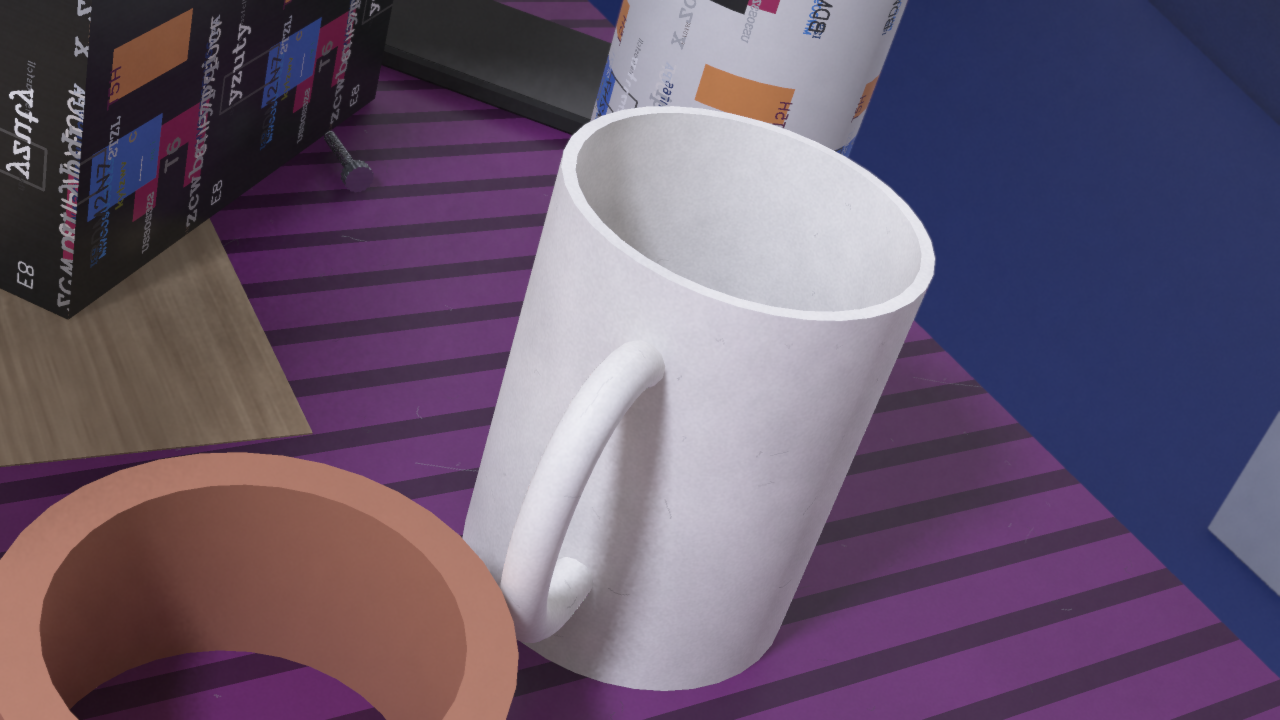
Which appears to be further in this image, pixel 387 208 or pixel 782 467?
pixel 387 208

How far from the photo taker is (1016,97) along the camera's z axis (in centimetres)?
299.0

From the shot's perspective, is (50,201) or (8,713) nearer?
(8,713)

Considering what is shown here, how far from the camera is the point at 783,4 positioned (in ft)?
1.523

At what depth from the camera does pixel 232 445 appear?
0.408 metres

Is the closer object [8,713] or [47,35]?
[8,713]

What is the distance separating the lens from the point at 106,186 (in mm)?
418

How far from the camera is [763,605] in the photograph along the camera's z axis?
37.5 centimetres

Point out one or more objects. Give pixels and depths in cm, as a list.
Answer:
- mug (708, 379): 32.6 cm

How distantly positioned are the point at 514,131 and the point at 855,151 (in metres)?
2.111

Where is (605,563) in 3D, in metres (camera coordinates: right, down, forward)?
(-0.007, 0.044, 0.357)

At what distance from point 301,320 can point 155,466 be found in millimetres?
135

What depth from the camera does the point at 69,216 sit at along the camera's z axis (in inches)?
16.18

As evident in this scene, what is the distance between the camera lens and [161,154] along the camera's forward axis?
0.439 metres

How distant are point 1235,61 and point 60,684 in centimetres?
337.5

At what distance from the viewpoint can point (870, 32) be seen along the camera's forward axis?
480 mm

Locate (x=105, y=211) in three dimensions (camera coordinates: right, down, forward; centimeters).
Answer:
(-13.8, -3.8, 42.3)

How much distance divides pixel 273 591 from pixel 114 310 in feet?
0.418
